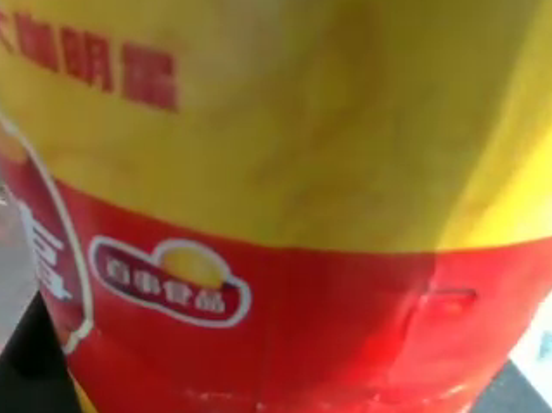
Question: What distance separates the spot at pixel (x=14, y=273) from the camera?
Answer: 0.469 m

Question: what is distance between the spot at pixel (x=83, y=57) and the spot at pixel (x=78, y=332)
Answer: 0.034 m

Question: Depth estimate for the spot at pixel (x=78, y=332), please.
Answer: 0.061 m

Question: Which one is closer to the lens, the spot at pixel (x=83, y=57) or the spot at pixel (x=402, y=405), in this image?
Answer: the spot at pixel (x=83, y=57)

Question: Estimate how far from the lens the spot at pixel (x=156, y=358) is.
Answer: 0.058 m

